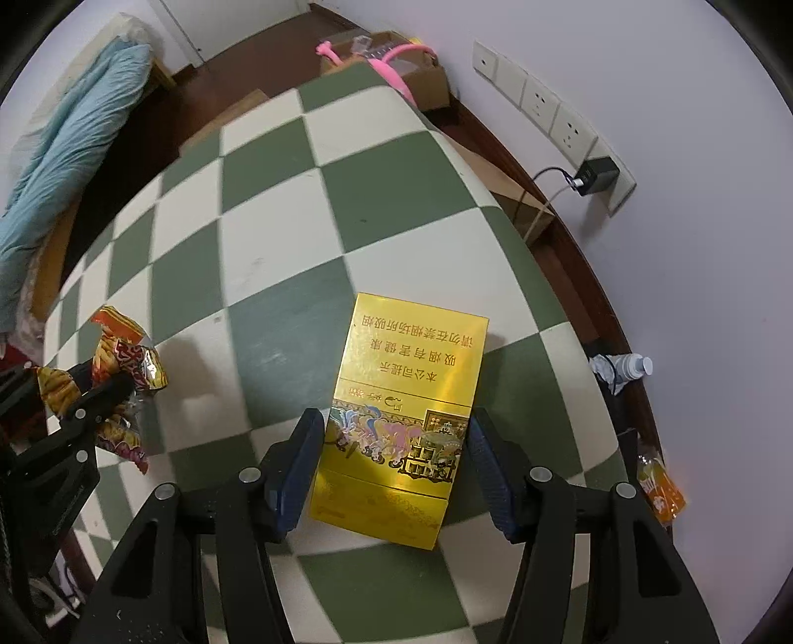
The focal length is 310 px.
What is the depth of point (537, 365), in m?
0.14
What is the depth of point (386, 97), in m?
0.19
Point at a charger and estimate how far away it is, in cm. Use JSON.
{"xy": [595, 174], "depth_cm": 30.7}
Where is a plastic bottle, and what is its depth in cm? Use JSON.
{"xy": [630, 369], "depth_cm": 40.6}
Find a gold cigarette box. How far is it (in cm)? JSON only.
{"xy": [402, 411], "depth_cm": 10.6}
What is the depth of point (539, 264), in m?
0.59
